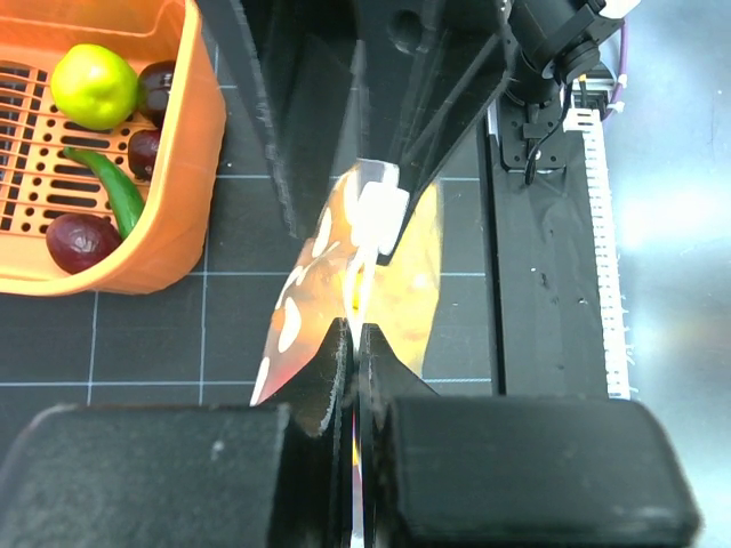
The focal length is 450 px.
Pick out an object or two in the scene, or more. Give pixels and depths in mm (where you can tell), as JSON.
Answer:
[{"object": "zip-top bag", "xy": [406, 287]}, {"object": "orange basket", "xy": [189, 171], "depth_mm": 350}, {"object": "green chili", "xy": [112, 188], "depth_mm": 412}]

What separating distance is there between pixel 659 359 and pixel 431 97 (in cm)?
45.3

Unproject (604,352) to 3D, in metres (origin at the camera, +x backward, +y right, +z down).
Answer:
(-0.453, 0.242, 0.077)

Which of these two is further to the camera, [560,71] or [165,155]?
[560,71]

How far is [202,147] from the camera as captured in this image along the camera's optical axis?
38.2 centimetres

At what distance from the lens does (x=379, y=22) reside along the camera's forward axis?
0.102m

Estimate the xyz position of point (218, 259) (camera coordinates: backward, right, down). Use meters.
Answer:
(-0.454, -0.150, -0.017)

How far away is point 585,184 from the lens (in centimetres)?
48.1

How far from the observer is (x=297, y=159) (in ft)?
0.498

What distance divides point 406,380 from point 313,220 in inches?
3.66

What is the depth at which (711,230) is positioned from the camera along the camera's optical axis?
48.3 cm

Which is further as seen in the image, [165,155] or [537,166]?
[537,166]

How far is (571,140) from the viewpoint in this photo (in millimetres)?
489

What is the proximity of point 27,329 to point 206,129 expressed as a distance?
26.7 cm

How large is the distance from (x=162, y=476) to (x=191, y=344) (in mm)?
441

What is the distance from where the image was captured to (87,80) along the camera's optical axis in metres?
0.387

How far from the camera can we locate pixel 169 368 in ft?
1.426

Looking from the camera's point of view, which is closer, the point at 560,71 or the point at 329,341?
the point at 329,341
